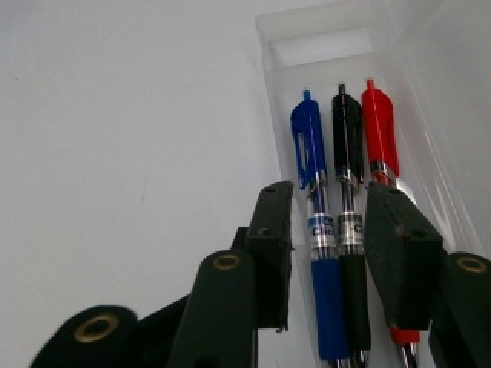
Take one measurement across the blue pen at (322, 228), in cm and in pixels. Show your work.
Real span ≈ 1.1 cm
Endpoints: (308, 230), (333, 227)
Apparent span = √((333 − 308)² + (230 − 227)²) = 25 px
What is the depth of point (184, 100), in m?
0.198
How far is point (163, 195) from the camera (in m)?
0.175
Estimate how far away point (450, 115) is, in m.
0.183
